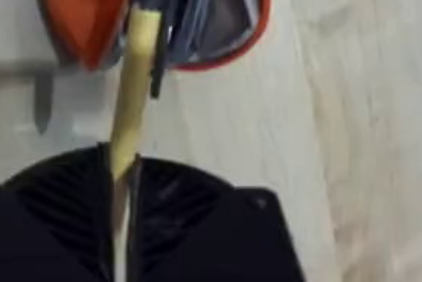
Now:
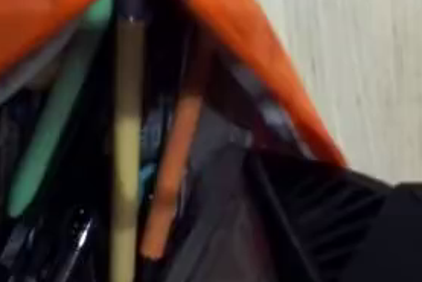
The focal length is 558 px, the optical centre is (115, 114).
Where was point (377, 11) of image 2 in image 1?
out of view
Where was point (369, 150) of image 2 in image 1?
out of view
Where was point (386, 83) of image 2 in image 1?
out of view
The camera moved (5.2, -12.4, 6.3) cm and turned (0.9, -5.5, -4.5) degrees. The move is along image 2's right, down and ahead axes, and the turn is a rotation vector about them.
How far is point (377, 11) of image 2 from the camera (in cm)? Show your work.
Match in image 1: out of view, so can't triangulate
Depth by eye ≈ 27.4 cm
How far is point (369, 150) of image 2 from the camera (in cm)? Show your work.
Match in image 1: out of view, so can't triangulate
Depth by eye ≈ 28.4 cm
